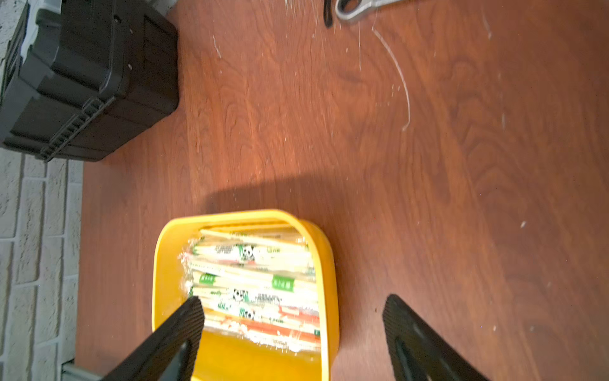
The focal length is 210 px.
Relative to my fingers, the black toolbox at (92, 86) is on my left.
In the left-right direction, the shallow yellow plastic tray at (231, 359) is displaced from the claw by 7.6 centimetres left.
The approach-axis offset between the TCP and the black toolbox is 29.2 centimetres.
Ignoring sideways offset, the shallow yellow plastic tray is ahead of the fingertips along the gripper's pointing direction by 7.5 centimetres.
